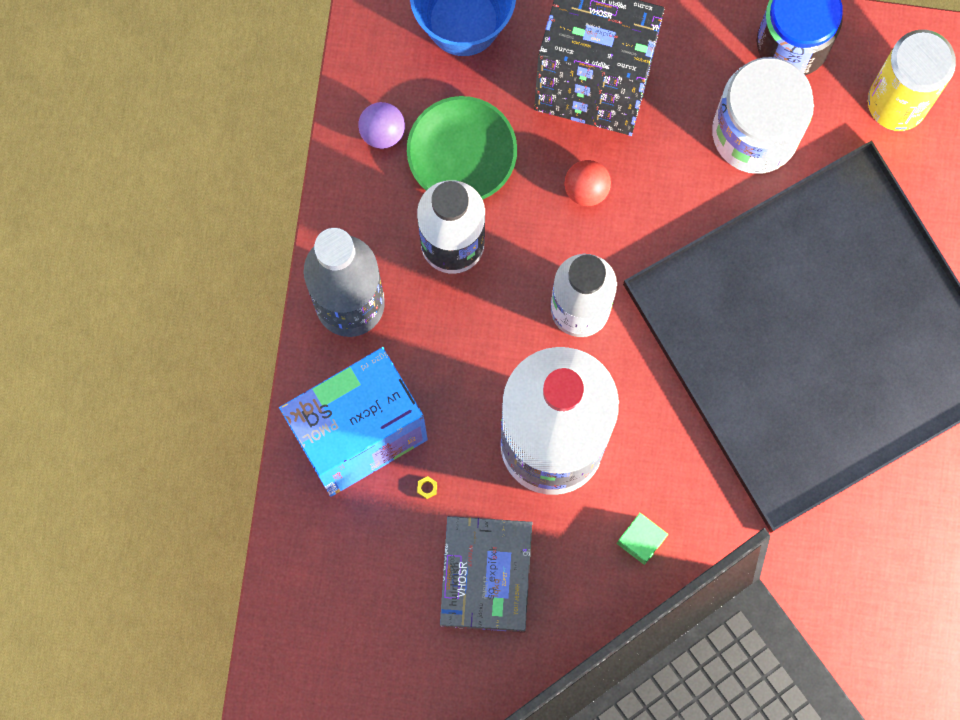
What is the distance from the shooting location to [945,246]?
7.023ft

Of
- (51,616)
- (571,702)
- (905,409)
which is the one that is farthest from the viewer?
(51,616)

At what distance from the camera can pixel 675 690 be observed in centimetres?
206.6

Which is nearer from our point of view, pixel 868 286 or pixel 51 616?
pixel 868 286

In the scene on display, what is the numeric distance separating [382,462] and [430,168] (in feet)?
0.862

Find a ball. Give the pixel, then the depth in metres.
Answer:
[381, 125], 2.118 metres

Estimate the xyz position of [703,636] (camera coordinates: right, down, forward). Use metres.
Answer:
(0.187, 0.232, 2.074)

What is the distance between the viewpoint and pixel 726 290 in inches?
83.91

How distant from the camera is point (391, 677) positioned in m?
2.081

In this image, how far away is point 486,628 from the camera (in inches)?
81.23

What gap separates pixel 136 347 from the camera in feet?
9.657

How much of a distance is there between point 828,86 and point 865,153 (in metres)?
0.068

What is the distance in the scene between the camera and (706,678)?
206.8 centimetres

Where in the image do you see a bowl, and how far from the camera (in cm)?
[462, 145], 215.1 cm

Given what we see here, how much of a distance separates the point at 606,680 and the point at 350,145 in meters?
0.519

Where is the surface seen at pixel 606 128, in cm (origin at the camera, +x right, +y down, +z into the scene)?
(11.0, -20.1, 215.4)

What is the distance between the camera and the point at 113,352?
2.943 m

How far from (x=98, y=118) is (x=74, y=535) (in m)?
0.504
